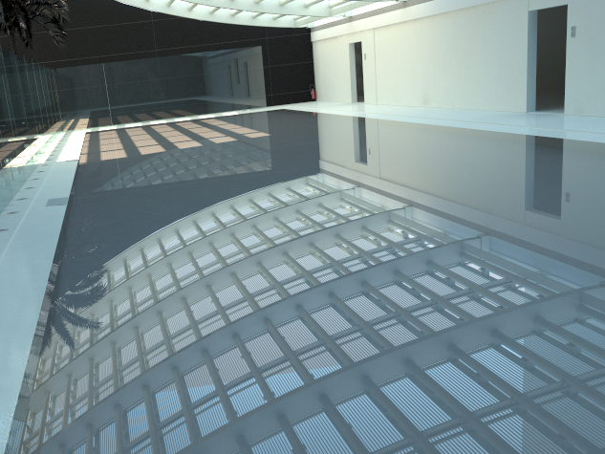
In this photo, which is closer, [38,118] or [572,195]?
[572,195]

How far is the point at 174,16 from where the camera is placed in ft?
129

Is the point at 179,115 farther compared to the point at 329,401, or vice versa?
the point at 179,115

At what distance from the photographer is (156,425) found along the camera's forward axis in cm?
420

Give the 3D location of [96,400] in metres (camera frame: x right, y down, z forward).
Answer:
(-1.18, 0.98, 4.62)

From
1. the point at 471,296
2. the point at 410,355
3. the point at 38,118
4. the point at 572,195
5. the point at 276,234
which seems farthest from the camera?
the point at 38,118

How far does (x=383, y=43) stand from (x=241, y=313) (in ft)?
86.3

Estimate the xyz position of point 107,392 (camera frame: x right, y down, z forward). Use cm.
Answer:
(-114, 96, 475)

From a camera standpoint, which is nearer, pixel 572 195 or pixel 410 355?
pixel 410 355

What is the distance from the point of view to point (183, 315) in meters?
6.27

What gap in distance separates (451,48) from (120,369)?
72.2 feet

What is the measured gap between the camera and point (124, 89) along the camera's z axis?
125ft

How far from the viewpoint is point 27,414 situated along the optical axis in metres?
4.49

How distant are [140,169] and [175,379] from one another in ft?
43.8

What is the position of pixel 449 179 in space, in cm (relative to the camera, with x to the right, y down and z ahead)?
(201, -62, 1205)

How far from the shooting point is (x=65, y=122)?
123ft

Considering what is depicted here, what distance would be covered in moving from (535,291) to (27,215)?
27.9 feet

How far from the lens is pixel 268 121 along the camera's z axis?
2981cm

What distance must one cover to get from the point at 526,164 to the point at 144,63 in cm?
2797

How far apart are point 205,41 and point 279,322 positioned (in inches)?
1393

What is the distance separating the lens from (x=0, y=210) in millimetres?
12719

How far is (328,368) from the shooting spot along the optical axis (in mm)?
4869

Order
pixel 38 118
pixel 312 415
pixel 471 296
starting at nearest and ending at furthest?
pixel 312 415 → pixel 471 296 → pixel 38 118
